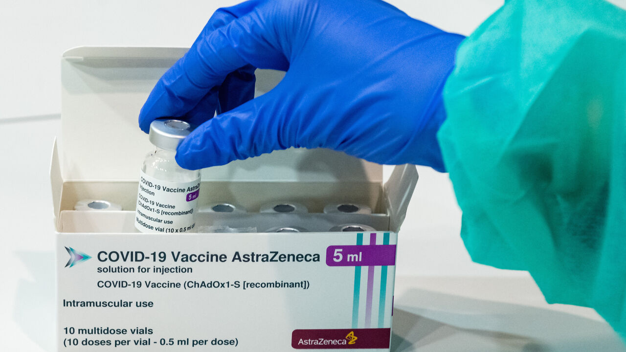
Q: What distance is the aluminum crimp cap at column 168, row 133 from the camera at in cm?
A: about 36.8 centimetres
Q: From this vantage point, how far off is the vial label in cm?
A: about 36.1 centimetres
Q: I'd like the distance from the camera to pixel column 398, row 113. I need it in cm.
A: about 34.1 centimetres
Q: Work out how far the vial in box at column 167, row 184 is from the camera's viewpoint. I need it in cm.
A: about 35.8 centimetres
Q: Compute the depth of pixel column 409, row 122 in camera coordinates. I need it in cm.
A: about 34.1 centimetres
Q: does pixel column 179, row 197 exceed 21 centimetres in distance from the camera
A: yes
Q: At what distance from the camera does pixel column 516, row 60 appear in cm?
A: about 31.5 centimetres
